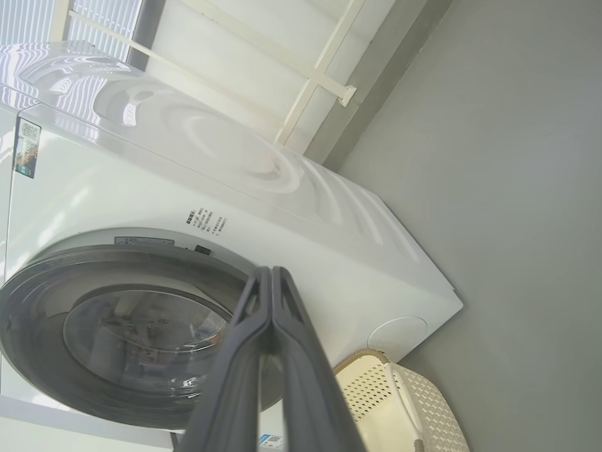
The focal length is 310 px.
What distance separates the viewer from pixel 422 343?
23.84 inches

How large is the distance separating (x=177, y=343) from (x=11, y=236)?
35.0 cm

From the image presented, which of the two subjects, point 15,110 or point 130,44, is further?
point 130,44

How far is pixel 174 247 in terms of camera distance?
365mm

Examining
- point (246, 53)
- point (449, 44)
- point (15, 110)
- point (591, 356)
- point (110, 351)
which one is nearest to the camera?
point (15, 110)

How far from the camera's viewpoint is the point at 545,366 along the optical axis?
431mm

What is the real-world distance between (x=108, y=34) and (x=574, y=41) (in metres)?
1.253

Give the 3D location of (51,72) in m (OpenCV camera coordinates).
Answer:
(-0.351, -0.218, 0.380)

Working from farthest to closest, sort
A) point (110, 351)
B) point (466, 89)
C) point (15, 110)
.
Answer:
1. point (466, 89)
2. point (110, 351)
3. point (15, 110)

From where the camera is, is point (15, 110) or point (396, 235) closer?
point (15, 110)

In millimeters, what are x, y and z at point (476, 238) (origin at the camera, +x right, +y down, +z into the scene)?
(320, 24, 600)

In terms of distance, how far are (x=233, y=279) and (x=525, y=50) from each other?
752mm

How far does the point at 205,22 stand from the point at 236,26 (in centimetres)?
11.4

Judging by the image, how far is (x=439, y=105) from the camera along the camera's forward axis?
0.845 metres

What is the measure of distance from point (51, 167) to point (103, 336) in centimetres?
35.7

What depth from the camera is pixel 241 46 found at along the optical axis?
1.025 m

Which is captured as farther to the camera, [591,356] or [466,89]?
[466,89]

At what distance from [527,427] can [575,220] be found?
29.2 centimetres

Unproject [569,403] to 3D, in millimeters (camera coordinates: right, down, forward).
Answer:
(326, 215, 392)

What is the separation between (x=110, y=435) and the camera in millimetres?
1456

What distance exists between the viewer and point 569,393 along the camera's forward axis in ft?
1.300

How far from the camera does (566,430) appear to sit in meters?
0.383

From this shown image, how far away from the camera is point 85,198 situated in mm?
335
